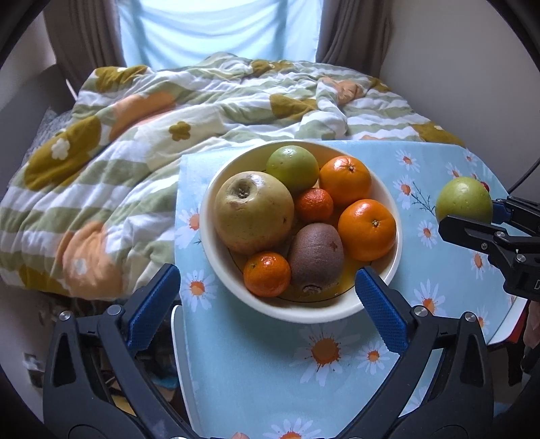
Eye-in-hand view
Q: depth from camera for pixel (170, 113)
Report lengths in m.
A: 0.559
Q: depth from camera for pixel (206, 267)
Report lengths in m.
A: 0.189
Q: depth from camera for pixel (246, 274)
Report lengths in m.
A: 0.152
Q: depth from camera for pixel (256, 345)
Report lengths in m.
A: 0.150
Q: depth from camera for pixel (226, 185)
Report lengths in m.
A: 0.168
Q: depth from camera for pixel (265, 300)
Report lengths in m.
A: 0.150
